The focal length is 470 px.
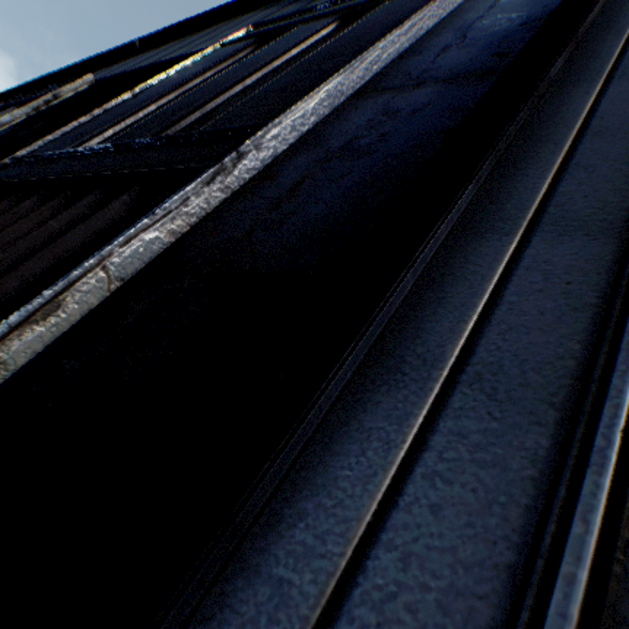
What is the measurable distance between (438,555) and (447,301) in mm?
984

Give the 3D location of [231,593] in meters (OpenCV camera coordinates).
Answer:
(-0.21, 0.72, 1.13)

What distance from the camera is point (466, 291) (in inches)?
71.6

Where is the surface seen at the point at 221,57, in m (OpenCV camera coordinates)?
(-1.48, -4.01, 7.86)

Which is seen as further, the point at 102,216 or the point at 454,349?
the point at 102,216

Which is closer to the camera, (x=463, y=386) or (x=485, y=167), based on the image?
(x=463, y=386)

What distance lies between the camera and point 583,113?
8.98ft

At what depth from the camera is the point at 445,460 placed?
126 centimetres

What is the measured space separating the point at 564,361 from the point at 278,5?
1551 centimetres

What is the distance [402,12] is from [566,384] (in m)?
5.89

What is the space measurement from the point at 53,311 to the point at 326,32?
6167 mm

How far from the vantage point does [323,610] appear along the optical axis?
1.04 m

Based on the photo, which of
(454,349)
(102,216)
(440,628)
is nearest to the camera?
(440,628)

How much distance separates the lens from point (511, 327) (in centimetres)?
159

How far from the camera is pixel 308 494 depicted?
1.30 meters

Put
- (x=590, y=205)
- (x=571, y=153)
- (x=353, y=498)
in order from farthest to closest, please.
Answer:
1. (x=571, y=153)
2. (x=590, y=205)
3. (x=353, y=498)

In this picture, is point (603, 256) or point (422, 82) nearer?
point (603, 256)

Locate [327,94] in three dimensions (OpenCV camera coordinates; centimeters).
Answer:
(11, -181, 411)

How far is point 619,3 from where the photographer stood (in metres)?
4.14

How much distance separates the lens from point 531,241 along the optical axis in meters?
1.94

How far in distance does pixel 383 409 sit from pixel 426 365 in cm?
23

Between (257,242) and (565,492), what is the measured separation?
6.44 feet

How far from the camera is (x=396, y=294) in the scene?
1635 mm
